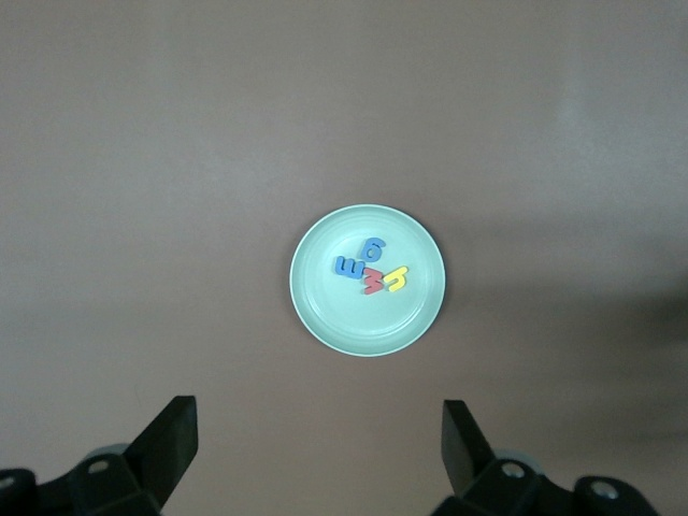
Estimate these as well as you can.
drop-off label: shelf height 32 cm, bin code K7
> For alignment with the point near (370, 273), would you move the gripper left or right?
Right.
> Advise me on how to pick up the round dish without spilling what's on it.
Grip it gently by the rim and keep it level as you lift.
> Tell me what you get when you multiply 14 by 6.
Multiplying 14 by 6 gives 84.
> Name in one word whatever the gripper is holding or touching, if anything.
Nothing
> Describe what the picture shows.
A round, pale turquoise plate with a few small blue, red and yellow characters on it sits on a plain greyish-brown surface, with two black gripper fingers at the bottom edge.
> how far till the fingertips are even with the point near (370, 273)
Roughly is fine.
392mm.
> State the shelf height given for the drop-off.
32 cm
> does the gripper's pointing line pass within 19mm of the green plate near (321, 312)
Nope.
